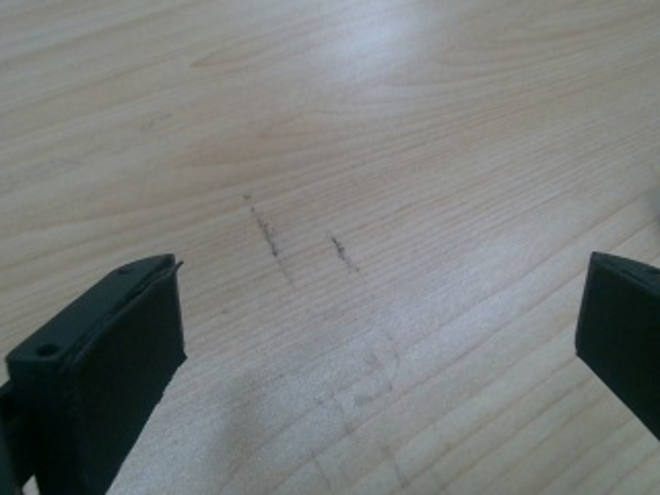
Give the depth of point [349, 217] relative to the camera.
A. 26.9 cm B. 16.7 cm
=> B
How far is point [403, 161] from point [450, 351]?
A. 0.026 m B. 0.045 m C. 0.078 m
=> C
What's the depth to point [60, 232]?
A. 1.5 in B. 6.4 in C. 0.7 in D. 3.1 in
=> B
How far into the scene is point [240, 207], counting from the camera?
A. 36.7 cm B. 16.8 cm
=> B
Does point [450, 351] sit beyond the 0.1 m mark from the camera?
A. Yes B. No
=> A
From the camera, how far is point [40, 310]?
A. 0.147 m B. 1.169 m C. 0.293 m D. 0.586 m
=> A
